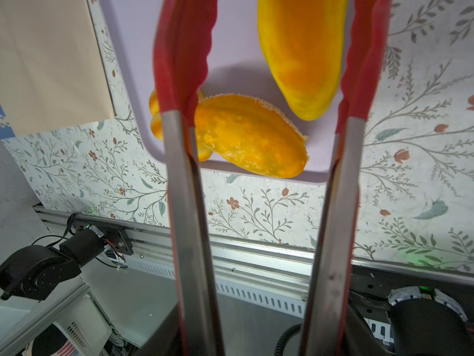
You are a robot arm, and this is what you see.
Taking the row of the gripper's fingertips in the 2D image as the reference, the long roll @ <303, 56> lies above it.
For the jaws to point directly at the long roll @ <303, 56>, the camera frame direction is up.
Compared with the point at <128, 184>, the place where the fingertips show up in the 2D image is lower.
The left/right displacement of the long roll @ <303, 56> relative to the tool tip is 30 millimeters to the right.
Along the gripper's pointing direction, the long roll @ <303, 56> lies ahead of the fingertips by 92 millimeters.
